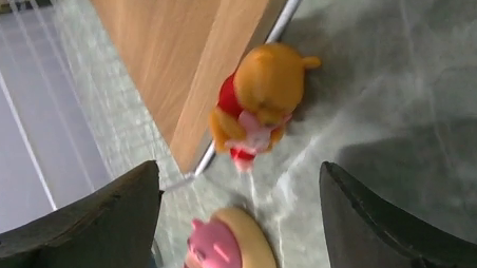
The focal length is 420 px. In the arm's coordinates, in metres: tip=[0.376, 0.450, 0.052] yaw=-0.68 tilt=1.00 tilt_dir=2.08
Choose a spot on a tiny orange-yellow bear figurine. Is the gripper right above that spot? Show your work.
Tiny orange-yellow bear figurine: at (263, 97)
Spot straight below the gripper: (305, 144)
Gap right in the picture ≈ 0.001 m
Gap up in the picture ≈ 0.028 m
Picture right, in the arm's axes = (cos(yaw), sin(yaw)) = (cos(-0.68), sin(-0.68)) = (0.778, -0.629)
Picture up, in the arm's axes = (-sin(yaw), cos(yaw)) = (0.629, 0.778)
Move = gap right · picture right + gap up · picture up = 0.001 · (0.778, -0.629) + 0.028 · (0.629, 0.778) = (0.018, 0.021) m
Target = tip + move = (0.376, 0.450) + (0.018, 0.021) = (0.394, 0.471) m
Length of the move = √(0.018² + 0.021²) = 0.028 m
Lined up (within 0.02 m)? 0.028 ≥ 0.02, so no
